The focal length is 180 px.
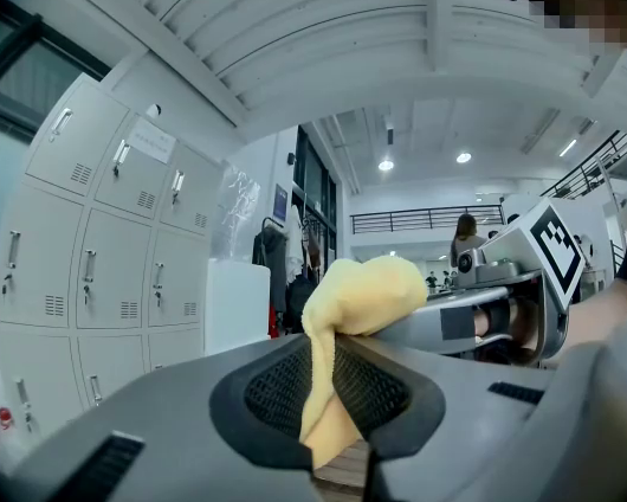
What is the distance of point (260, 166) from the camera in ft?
6.632

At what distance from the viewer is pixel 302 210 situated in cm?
350.6

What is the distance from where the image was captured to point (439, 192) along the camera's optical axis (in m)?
5.247

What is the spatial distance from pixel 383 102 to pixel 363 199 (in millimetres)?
5150

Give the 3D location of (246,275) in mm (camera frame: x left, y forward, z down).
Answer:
(432, 1117, 157)

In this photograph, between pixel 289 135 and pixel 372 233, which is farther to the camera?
pixel 372 233

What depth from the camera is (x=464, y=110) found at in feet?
9.287

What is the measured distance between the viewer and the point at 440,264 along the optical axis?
5041 mm

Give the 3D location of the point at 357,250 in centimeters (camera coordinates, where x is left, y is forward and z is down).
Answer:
(-152.5, 602.9, -1.9)

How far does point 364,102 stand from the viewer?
1.207 meters

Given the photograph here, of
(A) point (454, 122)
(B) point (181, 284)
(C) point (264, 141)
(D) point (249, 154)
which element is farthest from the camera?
(A) point (454, 122)

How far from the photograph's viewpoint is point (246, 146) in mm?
1790

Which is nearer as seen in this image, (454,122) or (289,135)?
(289,135)

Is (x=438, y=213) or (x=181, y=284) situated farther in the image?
(x=438, y=213)

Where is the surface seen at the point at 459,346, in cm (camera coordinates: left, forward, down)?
(-8.8, 8.2, 5.9)

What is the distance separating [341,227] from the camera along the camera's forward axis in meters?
5.384

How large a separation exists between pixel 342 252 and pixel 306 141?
10.456 ft

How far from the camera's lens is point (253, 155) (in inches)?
74.97

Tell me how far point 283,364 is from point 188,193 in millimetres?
1020

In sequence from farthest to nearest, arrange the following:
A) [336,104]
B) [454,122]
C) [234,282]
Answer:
[454,122] → [336,104] → [234,282]

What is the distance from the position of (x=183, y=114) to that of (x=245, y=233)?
1.158 metres

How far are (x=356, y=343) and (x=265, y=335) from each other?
1.346m

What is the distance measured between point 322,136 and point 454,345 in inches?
193.39
